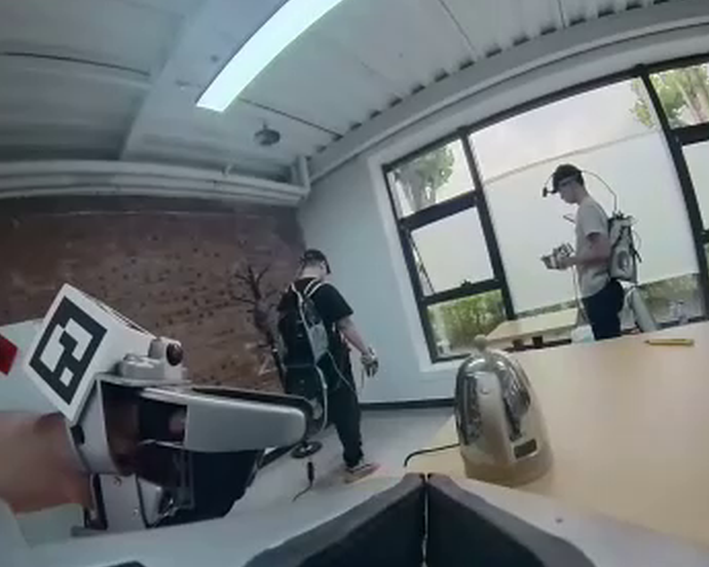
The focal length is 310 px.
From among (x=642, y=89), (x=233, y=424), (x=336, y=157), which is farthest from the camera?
(x=336, y=157)

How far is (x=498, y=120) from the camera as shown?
245.8 cm

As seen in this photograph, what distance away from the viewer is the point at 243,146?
9.365 ft

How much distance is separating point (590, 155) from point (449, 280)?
1689mm

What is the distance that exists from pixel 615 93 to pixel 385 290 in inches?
107.34

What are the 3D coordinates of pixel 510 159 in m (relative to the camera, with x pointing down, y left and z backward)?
(-1.134, -1.312, -2.443)

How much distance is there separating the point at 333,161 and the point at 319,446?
2.79m

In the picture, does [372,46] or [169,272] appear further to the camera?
[169,272]

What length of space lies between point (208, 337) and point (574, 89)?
12.201 feet

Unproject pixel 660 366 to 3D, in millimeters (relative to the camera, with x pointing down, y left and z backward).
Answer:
(193, -766, -530)

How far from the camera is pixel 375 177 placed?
3046 millimetres

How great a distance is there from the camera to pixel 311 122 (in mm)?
2744

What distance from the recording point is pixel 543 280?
231.3 cm

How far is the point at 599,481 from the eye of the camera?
29.4 centimetres

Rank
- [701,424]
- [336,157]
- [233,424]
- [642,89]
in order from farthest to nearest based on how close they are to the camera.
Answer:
1. [336,157]
2. [642,89]
3. [701,424]
4. [233,424]

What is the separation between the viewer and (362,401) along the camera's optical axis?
3403mm

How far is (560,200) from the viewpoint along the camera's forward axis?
2.19 metres

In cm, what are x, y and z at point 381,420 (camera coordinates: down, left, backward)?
(138.7, -23.7, -297.6)

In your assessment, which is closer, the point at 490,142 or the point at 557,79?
the point at 557,79

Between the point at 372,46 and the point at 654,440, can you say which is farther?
the point at 372,46

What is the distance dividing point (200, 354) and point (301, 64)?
2.31m

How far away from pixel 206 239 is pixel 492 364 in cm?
291.5

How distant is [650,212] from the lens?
5.657 ft
